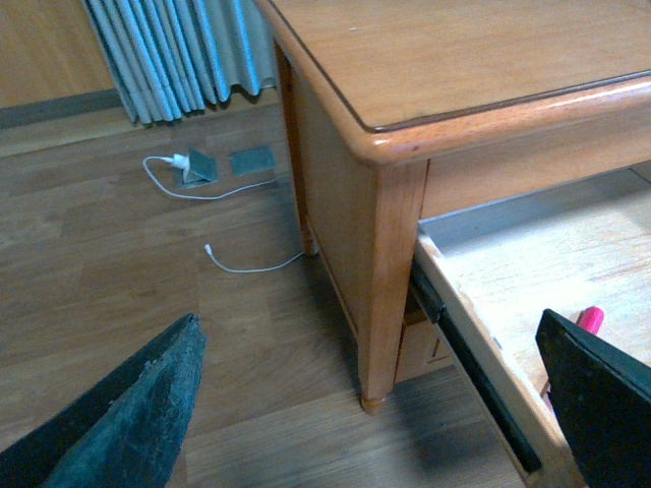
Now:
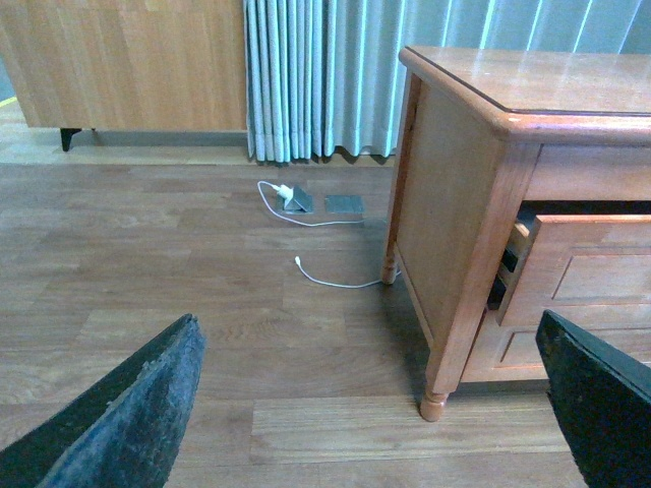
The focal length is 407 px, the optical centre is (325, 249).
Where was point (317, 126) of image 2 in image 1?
[201, 69]
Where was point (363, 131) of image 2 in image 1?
[258, 62]
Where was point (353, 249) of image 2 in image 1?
[269, 218]
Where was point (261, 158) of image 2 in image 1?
[146, 120]
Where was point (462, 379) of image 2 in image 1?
[396, 381]
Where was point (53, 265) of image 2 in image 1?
out of view
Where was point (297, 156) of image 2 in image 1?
[188, 108]
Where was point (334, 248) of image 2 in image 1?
[247, 222]
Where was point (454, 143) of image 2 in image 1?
[328, 135]
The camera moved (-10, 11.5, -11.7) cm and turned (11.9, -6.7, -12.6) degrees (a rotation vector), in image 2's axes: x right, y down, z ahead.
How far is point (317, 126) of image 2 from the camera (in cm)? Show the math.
Match in image 1: (201, 69)
Lens distortion: small
Without the rotation = (201, 69) rotated by (-11.9, 6.7, 12.6) degrees = (287, 150)
Shift in x = 287 - 317 = -30 px
Pixels from centre = 287 - 325 = -38 px
Depth = (focal length · move right - pixels from centre · move ahead) / shift = (407 · (-10) - (-38) · (-11.7)) / (-30) = (-4070 - 444.6) / (-30) = -4514.6 / (-30) = 150.5 cm
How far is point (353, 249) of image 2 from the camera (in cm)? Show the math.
Match in image 1: (269, 218)
Lens distortion: small
Without the rotation = (269, 218) rotated by (-11.9, 6.7, 12.6) degrees = (315, 296)
Shift in y = 296 - 249 = 47 px
Pixels from centre = 296 - 249 = 47 px
Depth = (focal length · move down - pixels from centre · move ahead) / shift = (407 · 11.5 - 47 · (-11.7)) / 47 = (4680.5 - (-549.9)) / 47 = 5230.4 / 47 = 111.3 cm
